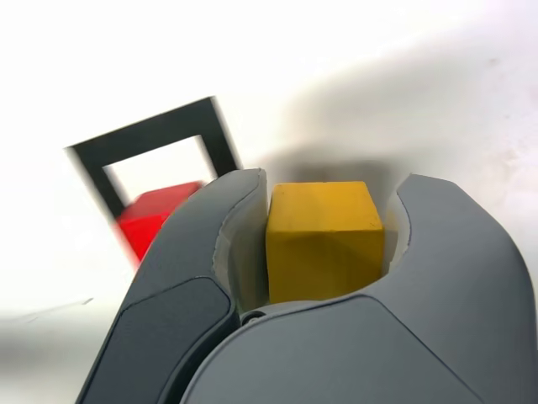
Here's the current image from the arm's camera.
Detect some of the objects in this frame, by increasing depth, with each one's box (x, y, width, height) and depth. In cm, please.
- red cube: [117, 182, 85, 78], 17.7 cm
- black square frame: [68, 97, 170, 123], 19.2 cm

